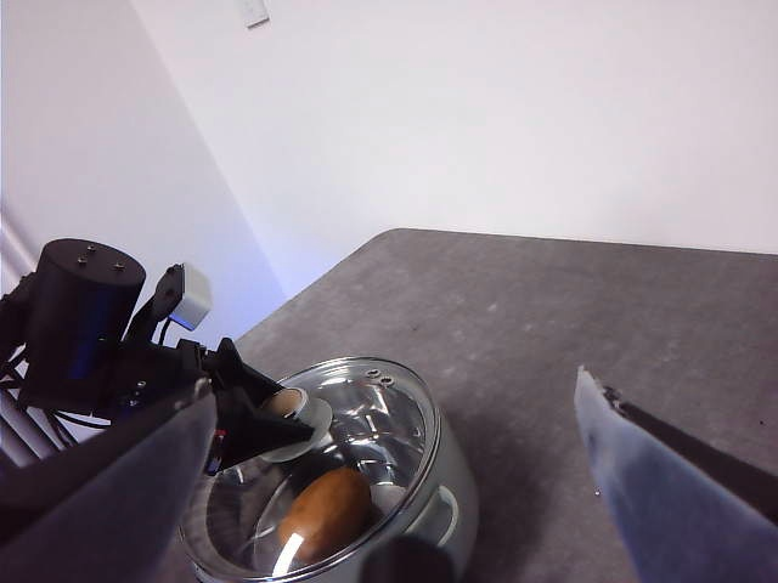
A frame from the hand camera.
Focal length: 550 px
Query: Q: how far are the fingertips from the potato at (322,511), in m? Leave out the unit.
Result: 0.374
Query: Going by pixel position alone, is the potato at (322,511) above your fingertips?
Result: no
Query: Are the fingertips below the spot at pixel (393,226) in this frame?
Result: yes
